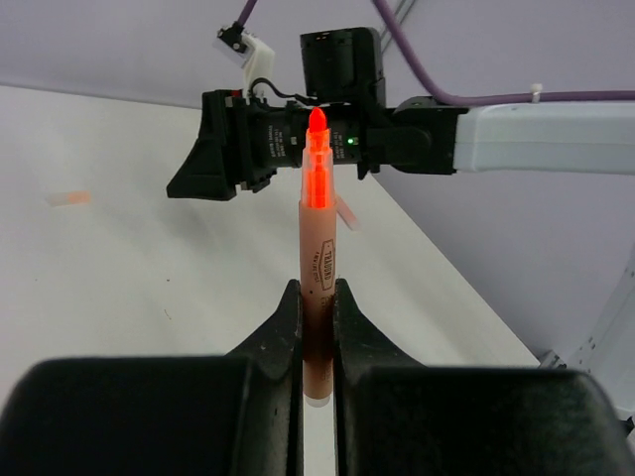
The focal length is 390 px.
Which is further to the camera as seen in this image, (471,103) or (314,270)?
(471,103)

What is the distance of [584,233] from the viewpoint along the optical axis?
2.260ft

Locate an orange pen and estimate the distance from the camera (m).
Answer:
(318,260), 0.113 m

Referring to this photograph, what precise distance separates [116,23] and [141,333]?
1.527 ft

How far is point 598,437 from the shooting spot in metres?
0.031

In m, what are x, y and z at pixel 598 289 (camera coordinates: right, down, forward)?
(0.492, 0.087, 0.686)

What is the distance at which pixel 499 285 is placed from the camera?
0.803 metres

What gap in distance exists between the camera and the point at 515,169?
313mm

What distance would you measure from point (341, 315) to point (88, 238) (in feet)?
1.336

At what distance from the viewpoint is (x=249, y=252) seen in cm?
52.8

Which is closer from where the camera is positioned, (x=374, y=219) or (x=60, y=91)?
(x=60, y=91)

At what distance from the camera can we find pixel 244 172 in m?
0.383

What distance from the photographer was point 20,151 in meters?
0.454

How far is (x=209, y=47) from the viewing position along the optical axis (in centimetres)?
67.3

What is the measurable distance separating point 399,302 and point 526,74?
494 millimetres

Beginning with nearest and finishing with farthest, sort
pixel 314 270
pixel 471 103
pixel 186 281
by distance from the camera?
pixel 314 270 < pixel 471 103 < pixel 186 281

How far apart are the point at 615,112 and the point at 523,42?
0.541m

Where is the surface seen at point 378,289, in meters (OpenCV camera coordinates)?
(0.088, 0.077, 0.617)
